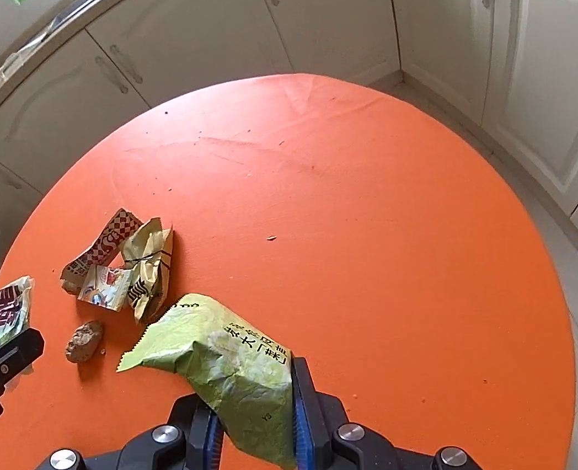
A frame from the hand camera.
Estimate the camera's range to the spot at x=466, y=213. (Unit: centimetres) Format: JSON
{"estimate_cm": 18.9}
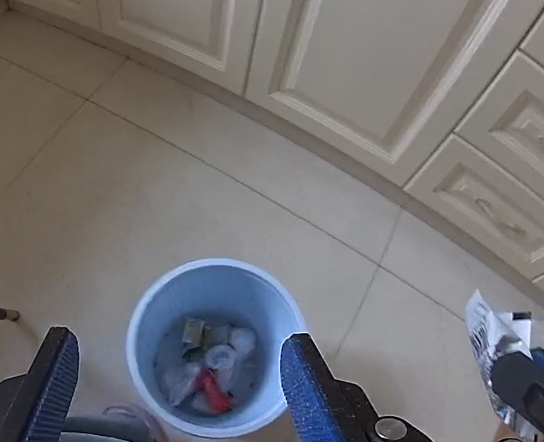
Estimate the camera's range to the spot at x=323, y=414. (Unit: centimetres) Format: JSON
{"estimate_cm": 8.9}
